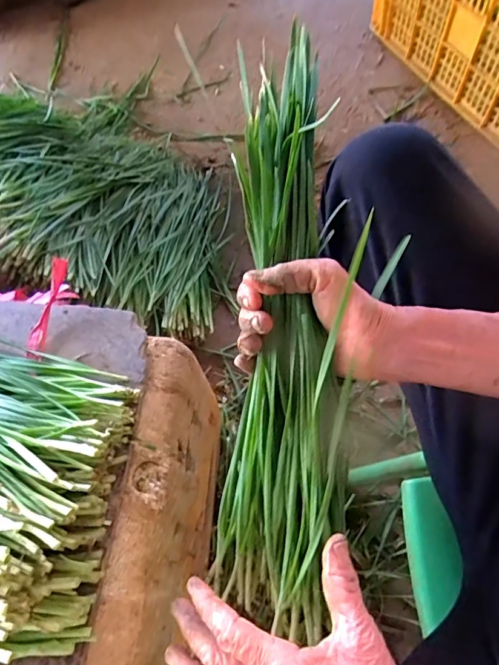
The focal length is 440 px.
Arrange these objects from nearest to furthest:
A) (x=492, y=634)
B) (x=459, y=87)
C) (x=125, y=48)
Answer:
(x=492, y=634) < (x=459, y=87) < (x=125, y=48)

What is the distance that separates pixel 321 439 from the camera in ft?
1.060

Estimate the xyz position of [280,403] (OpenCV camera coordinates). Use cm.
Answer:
(2.3, 5.3, 33.1)

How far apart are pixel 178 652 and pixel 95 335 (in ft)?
0.964

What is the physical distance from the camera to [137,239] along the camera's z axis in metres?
0.778

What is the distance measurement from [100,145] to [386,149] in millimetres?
656

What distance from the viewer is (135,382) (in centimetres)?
44.1

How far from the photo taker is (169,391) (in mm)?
457

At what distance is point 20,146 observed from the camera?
0.718 m

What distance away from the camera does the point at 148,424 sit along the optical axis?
435 millimetres

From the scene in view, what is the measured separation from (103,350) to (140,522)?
0.561ft

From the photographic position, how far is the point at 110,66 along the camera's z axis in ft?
3.512

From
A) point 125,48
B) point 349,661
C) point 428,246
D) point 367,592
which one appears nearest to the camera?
point 349,661

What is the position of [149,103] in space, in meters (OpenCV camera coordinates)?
(-0.226, -0.517, 1.003)

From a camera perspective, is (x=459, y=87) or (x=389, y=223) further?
(x=459, y=87)

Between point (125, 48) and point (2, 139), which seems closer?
point (2, 139)

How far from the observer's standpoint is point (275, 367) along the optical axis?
1.083 ft

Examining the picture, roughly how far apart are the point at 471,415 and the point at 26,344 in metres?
0.422

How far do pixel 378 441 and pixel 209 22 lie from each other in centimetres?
118.8

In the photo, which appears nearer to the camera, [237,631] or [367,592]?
[237,631]

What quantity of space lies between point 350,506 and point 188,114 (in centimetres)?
86.9

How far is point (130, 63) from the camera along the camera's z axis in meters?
1.069

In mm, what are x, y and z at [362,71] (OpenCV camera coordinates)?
(252, -582, 991)
